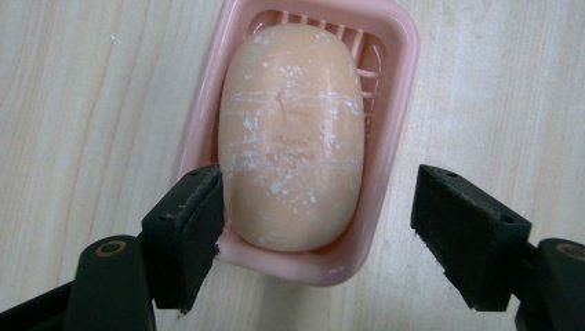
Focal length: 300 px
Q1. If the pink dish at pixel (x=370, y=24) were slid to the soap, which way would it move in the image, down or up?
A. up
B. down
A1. B. down

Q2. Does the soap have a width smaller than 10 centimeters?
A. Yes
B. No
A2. A. Yes

